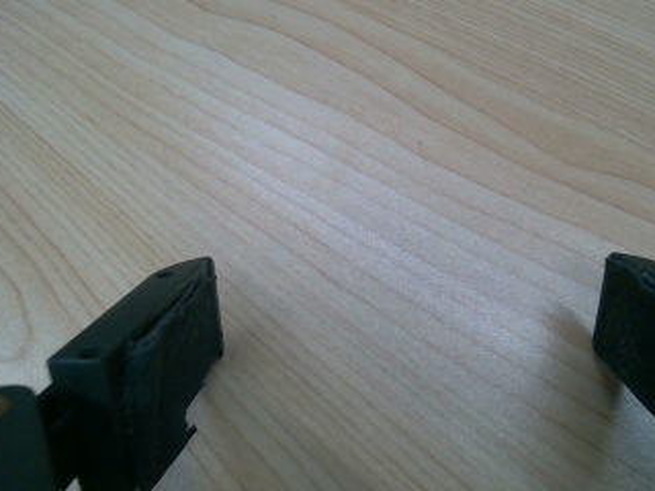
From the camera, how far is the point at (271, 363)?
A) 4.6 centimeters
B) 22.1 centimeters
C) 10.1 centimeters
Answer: C) 10.1 centimeters
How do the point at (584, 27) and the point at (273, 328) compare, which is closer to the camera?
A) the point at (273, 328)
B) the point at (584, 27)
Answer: A) the point at (273, 328)
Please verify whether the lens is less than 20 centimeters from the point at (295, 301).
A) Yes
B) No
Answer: A) Yes
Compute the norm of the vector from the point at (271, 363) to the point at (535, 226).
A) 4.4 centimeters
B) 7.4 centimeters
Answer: B) 7.4 centimeters
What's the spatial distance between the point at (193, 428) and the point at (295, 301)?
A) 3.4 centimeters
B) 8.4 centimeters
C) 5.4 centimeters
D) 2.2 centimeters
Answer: A) 3.4 centimeters
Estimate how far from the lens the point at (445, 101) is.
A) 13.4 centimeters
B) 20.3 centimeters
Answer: A) 13.4 centimeters
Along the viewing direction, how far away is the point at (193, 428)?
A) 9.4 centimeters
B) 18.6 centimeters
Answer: A) 9.4 centimeters
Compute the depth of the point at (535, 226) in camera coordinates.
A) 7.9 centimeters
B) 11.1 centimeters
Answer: B) 11.1 centimeters
